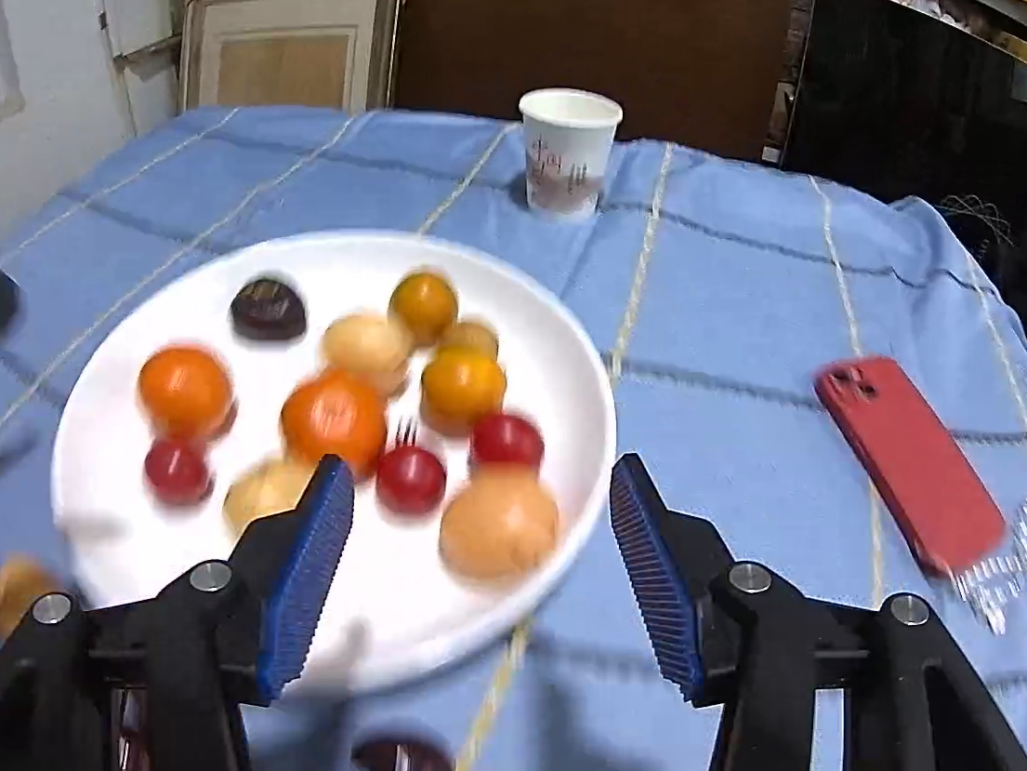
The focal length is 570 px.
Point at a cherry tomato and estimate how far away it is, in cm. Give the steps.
Pixel: (504, 436)
Endpoints: (471, 437), (543, 444)
Apparent span = √((543 − 471)² + (444 − 437)²) = 72 px
Real span ≈ 3.0 cm
Distance from the camera = focal length × real span ÷ apparent span = 570 × 3.0 ÷ 72 = 23.8 cm
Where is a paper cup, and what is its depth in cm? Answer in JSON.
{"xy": [565, 126], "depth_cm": 36.3}
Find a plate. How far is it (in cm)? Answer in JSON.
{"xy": [395, 621], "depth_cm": 18.6}
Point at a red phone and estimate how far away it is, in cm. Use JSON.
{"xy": [947, 516], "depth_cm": 21.2}
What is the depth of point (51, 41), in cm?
94.7
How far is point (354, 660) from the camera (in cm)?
16.1
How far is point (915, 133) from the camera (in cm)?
86.1
